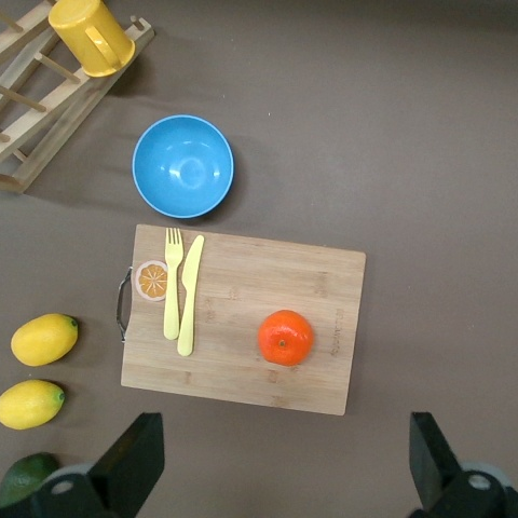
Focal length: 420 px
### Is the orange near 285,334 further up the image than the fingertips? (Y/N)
Y

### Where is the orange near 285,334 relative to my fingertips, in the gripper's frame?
left 28 mm; down 63 mm; forward 378 mm

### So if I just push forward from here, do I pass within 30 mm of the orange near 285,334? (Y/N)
N

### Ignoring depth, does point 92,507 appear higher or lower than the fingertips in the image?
lower

